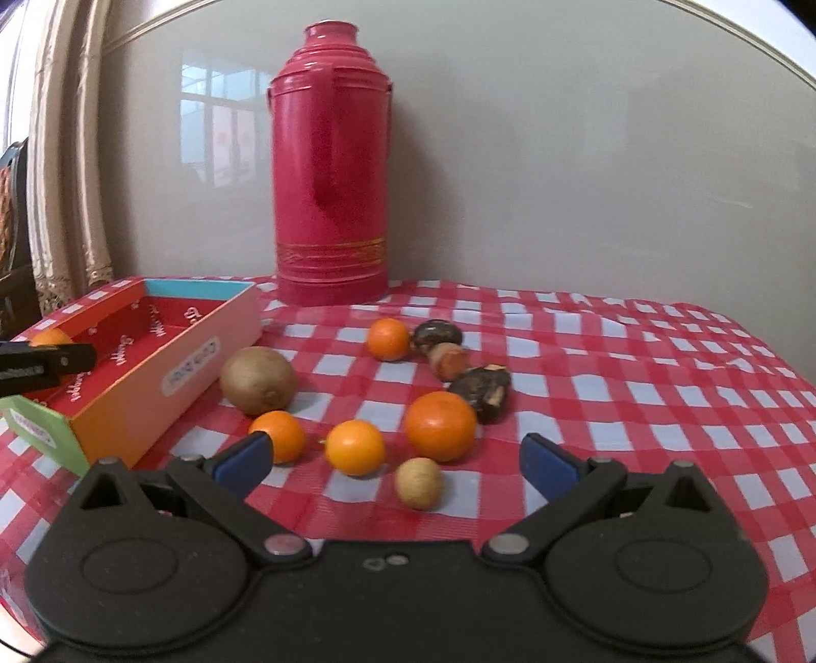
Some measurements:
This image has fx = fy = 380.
What's nearer the camera in this picture, the tall pink-red thermos flask at (330, 97) or the brown kiwi at (259, 381)?
The brown kiwi.

Does a 10 millimeters opening suffice to grasp the pale round fruit at (417, 480) across its width? Return a boolean.
False

In three-dimensional space, how far apart are the tall pink-red thermos flask at (330, 97) and the white oval sticker at (182, 374)?
295 millimeters.

Find the depth of the white oval sticker at (182, 374).
254 millimeters.

If you measured straight from the brown kiwi at (259, 381) to the pale round fruit at (417, 480) with a ruler, what would you get?
130 millimeters.

